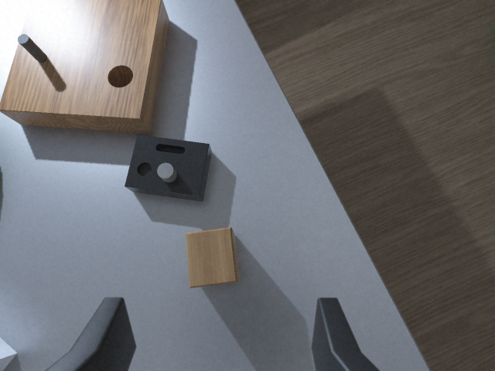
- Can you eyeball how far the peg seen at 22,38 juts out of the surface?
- Roughly 1.0 inches.
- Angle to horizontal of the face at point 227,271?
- Roughly 0 deg.
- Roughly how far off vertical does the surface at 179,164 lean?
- Roughly 90 deg.
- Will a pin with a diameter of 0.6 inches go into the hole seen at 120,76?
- Yes.
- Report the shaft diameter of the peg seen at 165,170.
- Roughly 0.5 inches.
